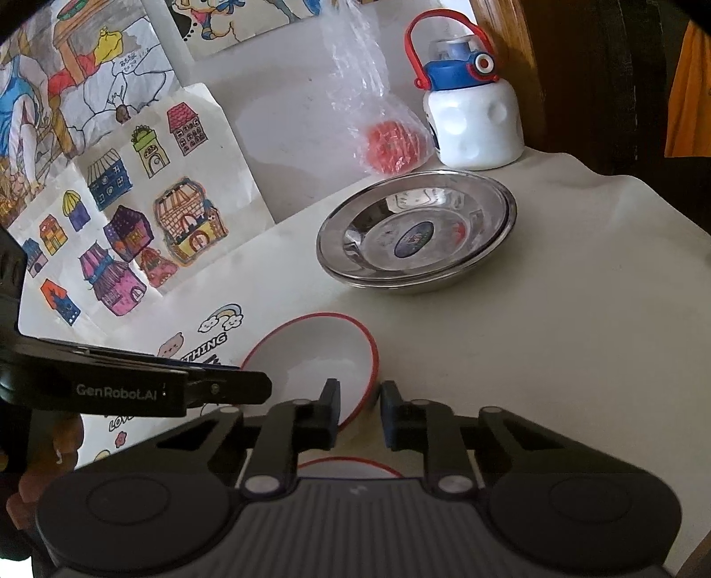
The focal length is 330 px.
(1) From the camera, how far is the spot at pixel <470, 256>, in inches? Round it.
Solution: The spot at pixel <470, 256> sits about 8 inches away.
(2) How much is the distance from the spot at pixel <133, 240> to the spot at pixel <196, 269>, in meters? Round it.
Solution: Roughly 0.10 meters.
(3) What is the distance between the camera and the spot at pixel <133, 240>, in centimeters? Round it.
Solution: I'd estimate 35 centimeters.
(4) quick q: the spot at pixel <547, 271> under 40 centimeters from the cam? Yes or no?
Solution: yes
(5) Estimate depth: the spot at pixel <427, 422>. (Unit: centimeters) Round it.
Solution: Its depth is about 9 centimeters.
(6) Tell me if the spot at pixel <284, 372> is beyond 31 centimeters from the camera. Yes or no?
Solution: no
